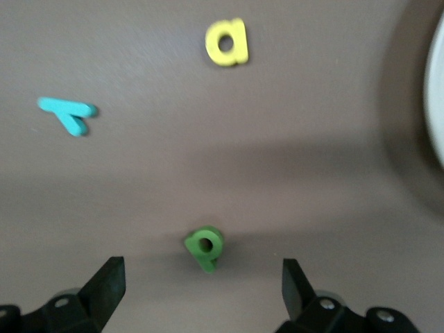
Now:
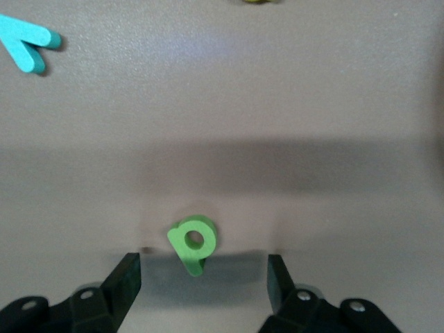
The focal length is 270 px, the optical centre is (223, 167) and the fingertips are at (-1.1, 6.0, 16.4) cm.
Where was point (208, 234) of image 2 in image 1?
[215, 240]
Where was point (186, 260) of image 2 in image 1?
[201, 261]
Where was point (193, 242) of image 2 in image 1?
[205, 246]
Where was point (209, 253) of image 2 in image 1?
[218, 254]
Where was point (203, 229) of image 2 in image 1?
[211, 236]
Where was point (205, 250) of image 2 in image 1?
[215, 253]
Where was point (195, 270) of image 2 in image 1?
[209, 269]
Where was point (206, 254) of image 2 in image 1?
[215, 256]
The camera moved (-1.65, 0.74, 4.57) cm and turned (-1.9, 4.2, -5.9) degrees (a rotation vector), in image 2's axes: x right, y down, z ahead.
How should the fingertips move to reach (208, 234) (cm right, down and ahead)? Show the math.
In image 1: (215, 240)
Lens distortion: small
With the camera's turn undone = (215, 240) rotated by (1.9, -4.2, 5.9) degrees = (188, 229)
Parallax in x = 188 - 208 = -20 px
Pixels from centre = 188 - 223 = -35 px
Depth = (focal length * move right - pixels from centre * move ahead) / parallax = (270 * (-1.65) - (-35) * 4.57) / (-20) = (-445.5 - (-159.95)) / (-20) = -285.55 / (-20) = 14.3 cm
Right of the camera = (x - centre x) * depth / focal length = (208 - 223) * 14.3 / 270 = -0.8 cm
Down from the camera = (y - centre y) * depth / focal length = (234 - 167) * 14.3 / 270 = 3.5 cm
Offset = (right, down, depth) - fingertips = (-0.8, 3.5, 14.3) - (-1.1, 6.0, 16.4) = (0.3, -2.5, -2.1) cm
Between the fingers? no
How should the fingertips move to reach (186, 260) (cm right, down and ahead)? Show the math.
In image 1: (201, 261)
Lens distortion: small
With the camera's turn undone = (201, 261) rotated by (1.9, -4.2, 5.9) degrees = (172, 248)
Parallax in x = 172 - 186 = -14 px
Pixels from centre = 172 - 223 = -51 px
Depth = (focal length * move right - pixels from centre * move ahead) / parallax = (270 * (-1.65) - (-51) * 4.57) / (-14) = (-445.5 - (-233.07)) / (-14) = -212.43 / (-14) = 15.2 cm
Right of the camera = (x - centre x) * depth / focal length = (186 - 223) * 15.2 / 270 = -2.1 cm
Down from the camera = (y - centre y) * depth / focal length = (260 - 167) * 15.2 / 270 = 5.2 cm
Offset = (right, down, depth) - fingertips = (-2.1, 5.2, 15.2) - (-1.1, 6.0, 16.4) = (-1.0, -0.8, -1.2) cm
Between the fingers? yes
